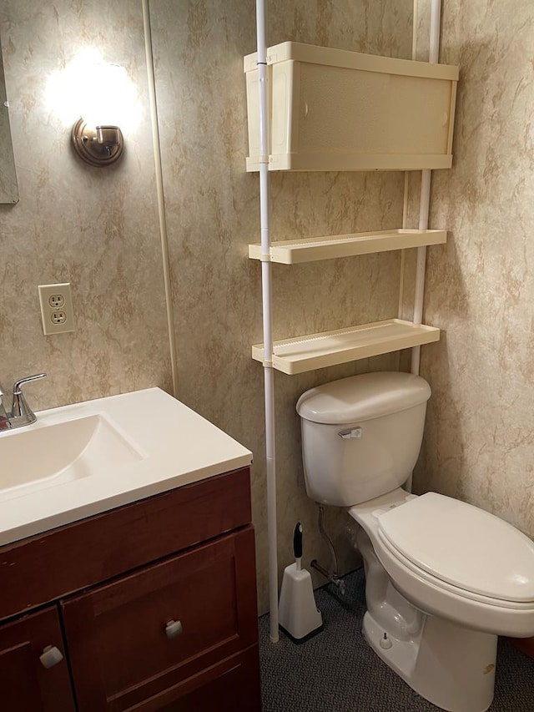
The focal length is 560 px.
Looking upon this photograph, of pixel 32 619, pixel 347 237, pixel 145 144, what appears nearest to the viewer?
pixel 32 619

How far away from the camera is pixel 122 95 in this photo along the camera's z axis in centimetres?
128

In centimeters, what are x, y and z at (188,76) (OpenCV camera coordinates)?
(-19, -68, 136)

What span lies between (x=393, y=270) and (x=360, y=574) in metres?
1.10

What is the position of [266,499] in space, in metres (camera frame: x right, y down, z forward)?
(0.00, 0.45, 1.75)

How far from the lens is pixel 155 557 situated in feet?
3.47

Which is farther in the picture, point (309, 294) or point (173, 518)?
point (309, 294)

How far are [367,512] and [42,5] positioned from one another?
1.52 m

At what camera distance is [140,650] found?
3.59 ft

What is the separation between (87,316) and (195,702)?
89 cm

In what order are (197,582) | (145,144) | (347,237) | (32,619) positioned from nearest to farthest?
(32,619), (197,582), (145,144), (347,237)

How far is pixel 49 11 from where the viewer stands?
117 centimetres

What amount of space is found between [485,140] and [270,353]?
2.78 ft

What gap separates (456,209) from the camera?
1691 millimetres

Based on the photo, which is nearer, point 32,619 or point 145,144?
point 32,619

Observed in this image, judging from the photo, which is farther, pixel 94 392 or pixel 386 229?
pixel 386 229

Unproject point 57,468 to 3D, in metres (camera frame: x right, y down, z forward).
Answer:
(-0.47, 0.26, 1.28)

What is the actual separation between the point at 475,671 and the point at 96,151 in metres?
1.63

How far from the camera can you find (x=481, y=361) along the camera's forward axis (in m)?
1.71

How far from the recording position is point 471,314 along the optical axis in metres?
1.71

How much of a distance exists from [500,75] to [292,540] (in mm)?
1509

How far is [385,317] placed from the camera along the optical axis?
6.24ft

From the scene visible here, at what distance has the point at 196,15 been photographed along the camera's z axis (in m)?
1.34
